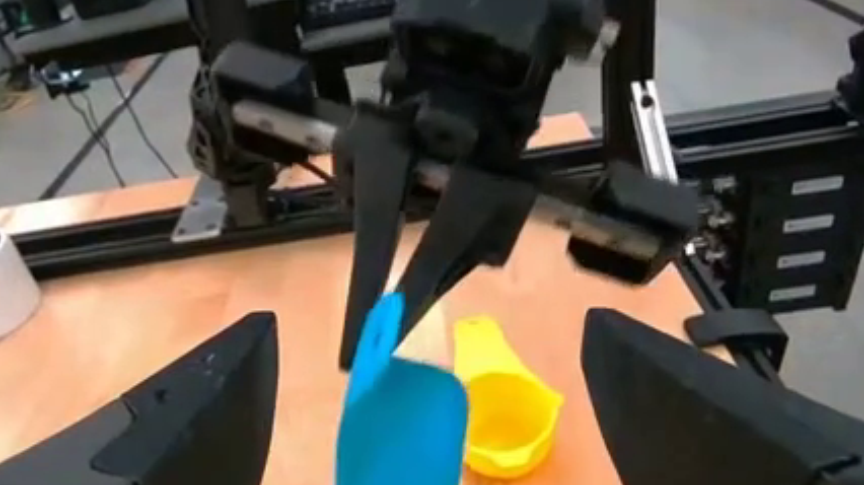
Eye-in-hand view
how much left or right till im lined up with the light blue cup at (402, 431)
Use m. The left/right gap between the gripper fingers and the light blue cup at (402, 431) measures 0.002 m left.
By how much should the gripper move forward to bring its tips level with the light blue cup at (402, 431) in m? Moving straight along its axis, the tool tip reaches the level of the light blue cup at (402, 431) after 0.092 m.
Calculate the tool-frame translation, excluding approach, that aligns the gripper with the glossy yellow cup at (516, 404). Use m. The alignment correction needed for the glossy yellow cup at (516, 404) in the tool frame is 0.073 m right and 0.185 m down.
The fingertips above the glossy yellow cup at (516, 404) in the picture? Yes.
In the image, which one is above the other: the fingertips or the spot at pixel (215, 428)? The fingertips appear above the spot at pixel (215, 428) in the image.
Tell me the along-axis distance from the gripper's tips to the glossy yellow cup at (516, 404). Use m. Depth-wise, along the approach, the glossy yellow cup at (516, 404) lies in front of the fingers by 0.245 m.
